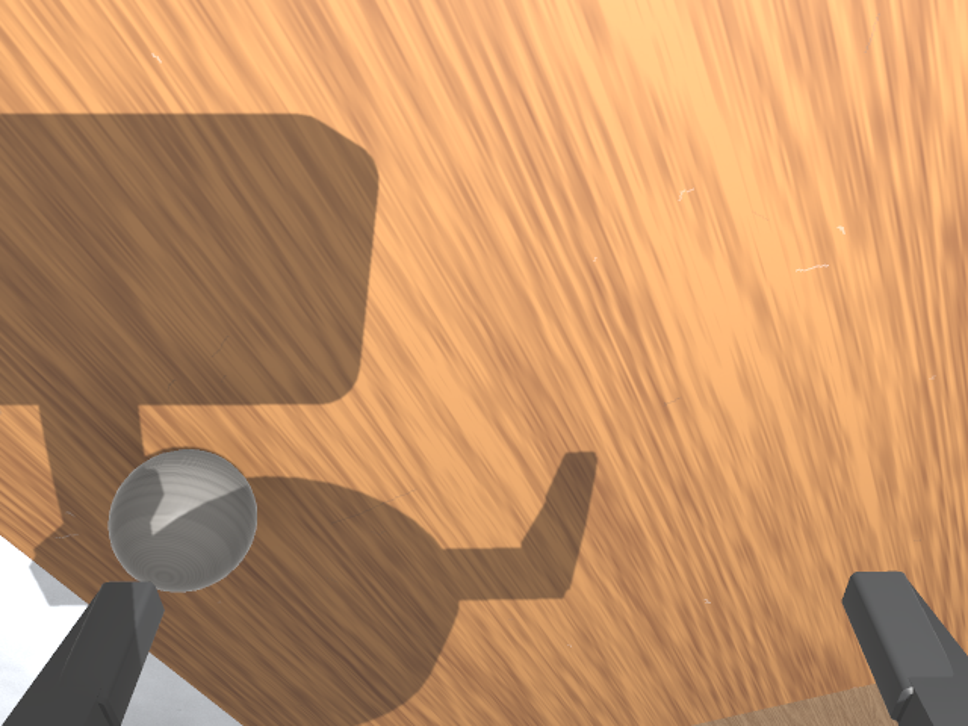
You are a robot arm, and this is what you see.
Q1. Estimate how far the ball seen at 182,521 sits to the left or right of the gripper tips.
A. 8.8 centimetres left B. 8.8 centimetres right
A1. A

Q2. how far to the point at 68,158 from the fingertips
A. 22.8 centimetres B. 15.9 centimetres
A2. B

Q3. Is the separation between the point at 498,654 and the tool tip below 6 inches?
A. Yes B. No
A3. B

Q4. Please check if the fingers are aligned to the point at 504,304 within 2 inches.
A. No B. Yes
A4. B

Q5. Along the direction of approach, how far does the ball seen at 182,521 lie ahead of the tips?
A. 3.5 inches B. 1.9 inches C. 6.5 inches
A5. A

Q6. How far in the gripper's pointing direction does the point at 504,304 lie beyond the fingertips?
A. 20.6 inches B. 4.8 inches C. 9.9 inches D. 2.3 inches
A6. B

